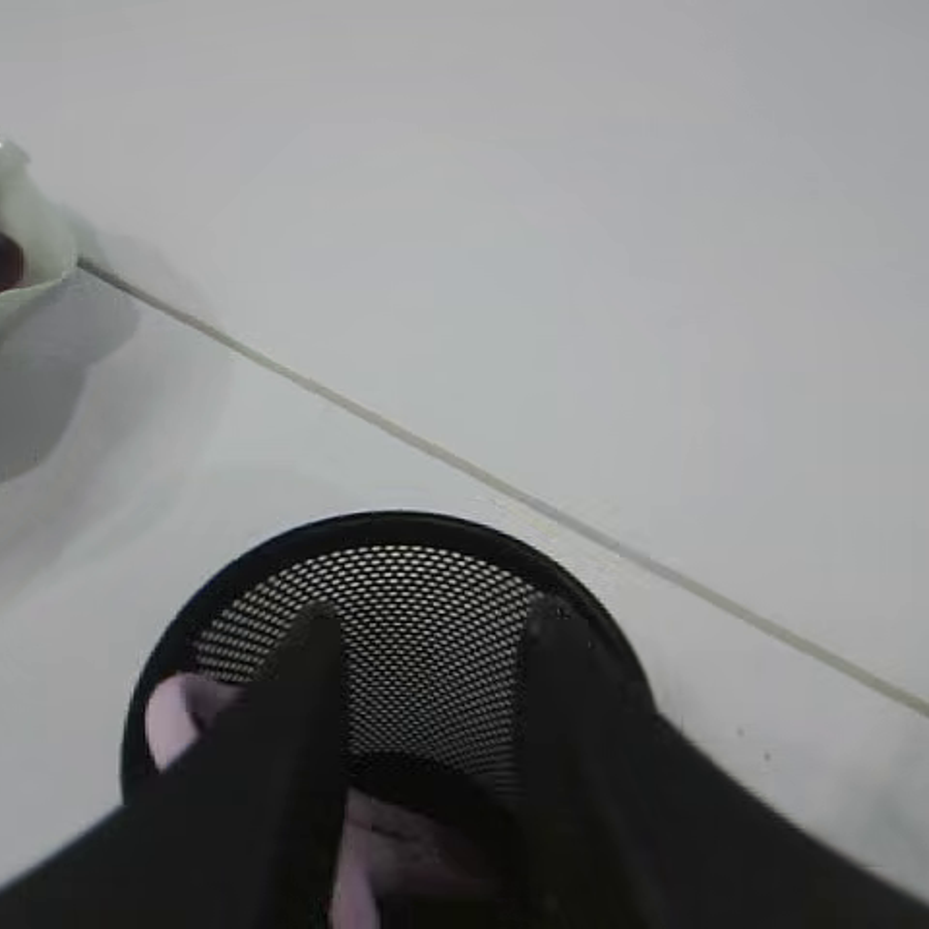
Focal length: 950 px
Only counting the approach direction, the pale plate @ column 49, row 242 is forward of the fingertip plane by 0.217 m.
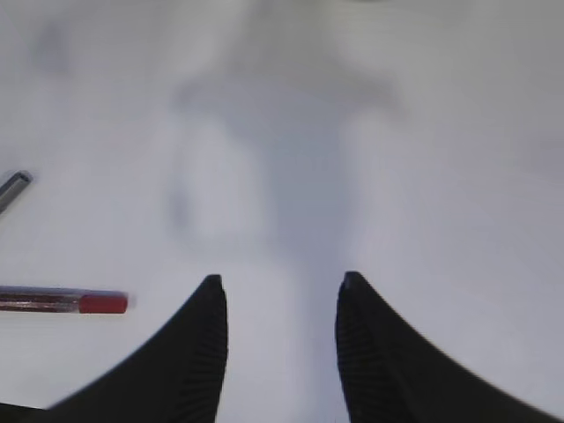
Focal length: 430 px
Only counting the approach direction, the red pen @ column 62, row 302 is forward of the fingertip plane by 0.173 m.
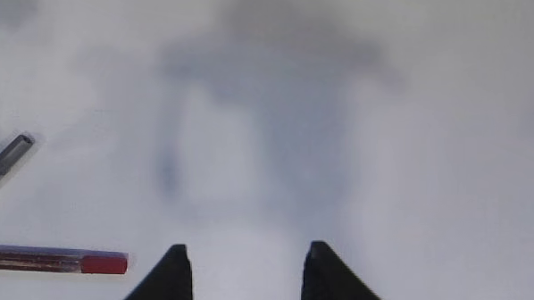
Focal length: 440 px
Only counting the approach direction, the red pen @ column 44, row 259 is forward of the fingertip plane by 0.186 m.
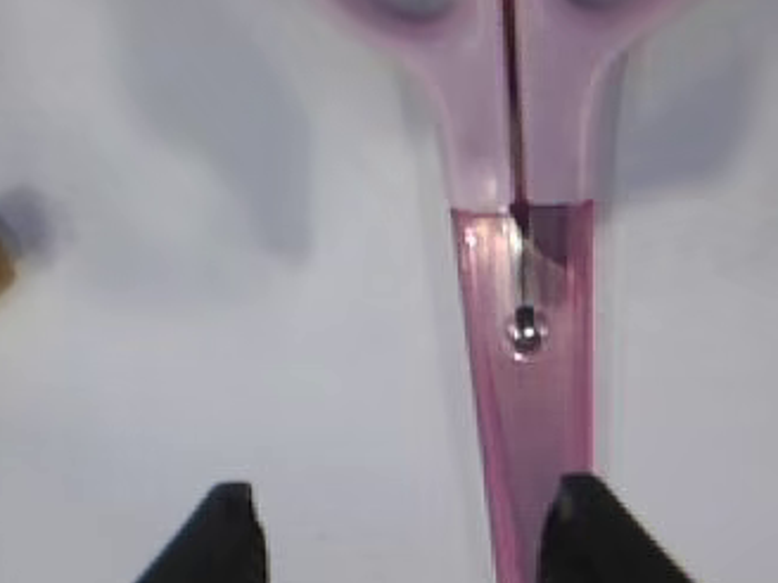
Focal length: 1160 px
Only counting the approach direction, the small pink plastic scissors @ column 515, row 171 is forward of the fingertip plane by 0.042 m.
